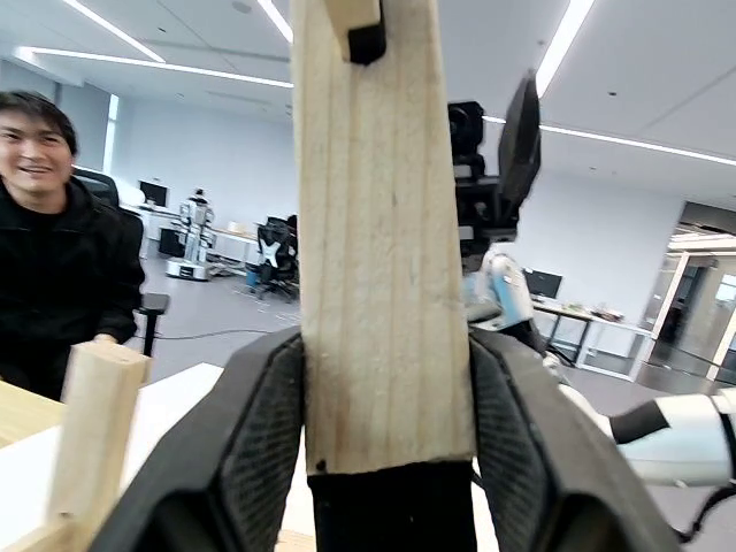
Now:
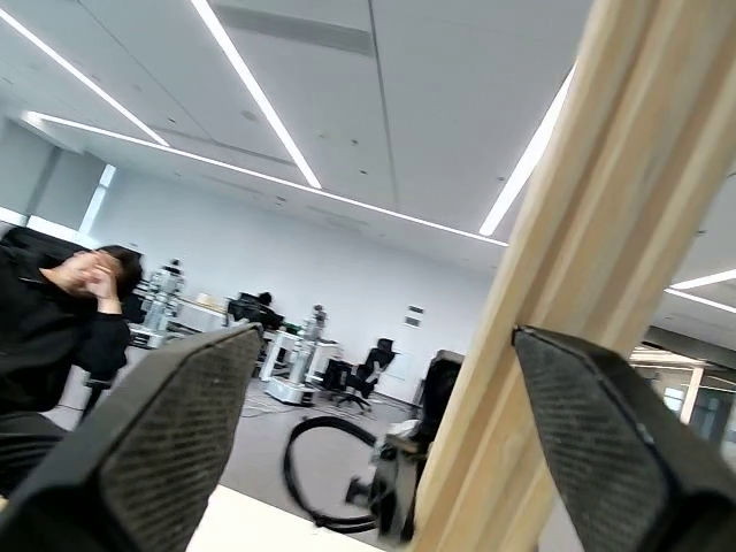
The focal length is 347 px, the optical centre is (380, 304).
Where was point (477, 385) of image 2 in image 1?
moved
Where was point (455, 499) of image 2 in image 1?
moved
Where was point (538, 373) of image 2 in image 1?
on the gripper
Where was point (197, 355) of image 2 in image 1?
on the gripper
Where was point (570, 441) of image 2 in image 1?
on the gripper
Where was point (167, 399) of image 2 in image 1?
on the gripper
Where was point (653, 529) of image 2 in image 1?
on the gripper
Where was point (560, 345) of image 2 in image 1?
on the gripper
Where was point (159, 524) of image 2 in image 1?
on the gripper
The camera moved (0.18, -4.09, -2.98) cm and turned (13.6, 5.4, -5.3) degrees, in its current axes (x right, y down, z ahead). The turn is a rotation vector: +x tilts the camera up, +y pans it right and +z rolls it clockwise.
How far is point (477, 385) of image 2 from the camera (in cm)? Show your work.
In image 1: it moved, so can't triangulate
Depth by eye ~ 11.1 cm
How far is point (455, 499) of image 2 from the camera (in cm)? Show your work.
In image 1: it moved, so can't triangulate
Depth by eye ~ 12.2 cm
